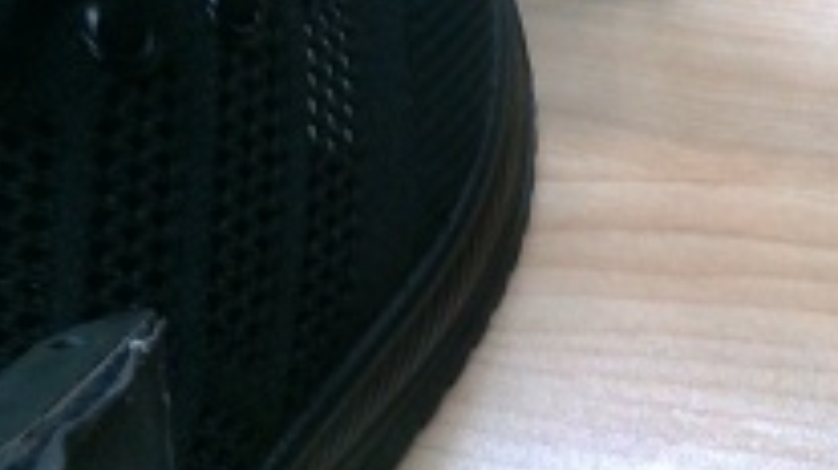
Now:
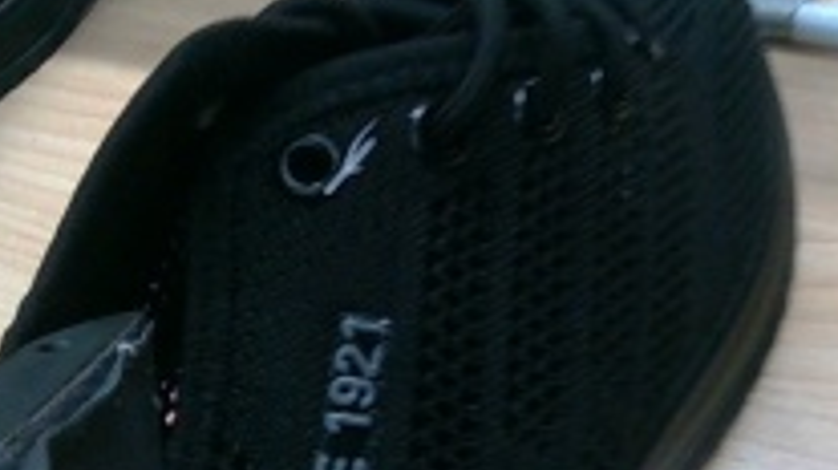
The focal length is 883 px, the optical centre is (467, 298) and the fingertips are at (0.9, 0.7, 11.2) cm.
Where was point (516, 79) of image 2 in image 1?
out of view
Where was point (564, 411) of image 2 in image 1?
[168, 392]
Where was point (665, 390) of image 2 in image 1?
[330, 358]
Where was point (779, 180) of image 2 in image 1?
[512, 114]
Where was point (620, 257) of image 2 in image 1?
[252, 209]
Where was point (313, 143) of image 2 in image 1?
out of view
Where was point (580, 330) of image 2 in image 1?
[193, 296]
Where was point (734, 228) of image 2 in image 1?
[427, 169]
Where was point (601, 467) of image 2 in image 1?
[225, 453]
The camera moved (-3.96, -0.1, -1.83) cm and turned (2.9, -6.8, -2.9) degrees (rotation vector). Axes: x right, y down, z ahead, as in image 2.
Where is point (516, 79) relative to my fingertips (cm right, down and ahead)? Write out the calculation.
In image 1: out of view, so can't triangulate
Estimated depth ≈ 13.6 cm
Right of the camera = (x - centre x) × depth / focal length = (516 - 467) × 13.6 / 883 = 0.8 cm
Down from the camera = (y - centre y) × depth / focal length = (79 - 298) × 13.6 / 883 = -3.4 cm
From the fingertips = (right, down, depth) - fingertips = (0.8, -3.4, 13.6) - (0.9, 0.7, 11.2) = (-0.1, -4.1, 2.4) cm
If I closed now, would that point be between the fingertips? no
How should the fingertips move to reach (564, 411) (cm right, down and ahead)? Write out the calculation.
In image 1: (168, 392)
Lens distortion: small
With the camera's turn undone = (168, 392) rotated by (-2.9, 6.8, 2.9) degrees = (274, 421)
Disparity in x = 274 - 564 = -290 px
Pixels from centre = 274 - 467 = -193 px
Depth = (focal length × move right - pixels from centre × move ahead) / disparity = (883 × (-3.96) - (-193) × (-1.83)) / (-290) = (-3496.68 - 353.19) / (-290) = -3849.87 / (-290) = 13.3 cm
Right of the camera = (x - centre x) × depth / focal length = (564 - 467) × 13.3 / 883 = 1.5 cm
Down from the camera = (y - centre y) × depth / focal length = (411 - 298) × 13.3 / 883 = 1.7 cm
From the fingertips = (right, down, depth) - fingertips = (1.5, 1.7, 13.3) - (0.9, 0.7, 11.2) = (0.6, 1.0, 2.1) cm
If I closed now, would that point be between the fingertips? no
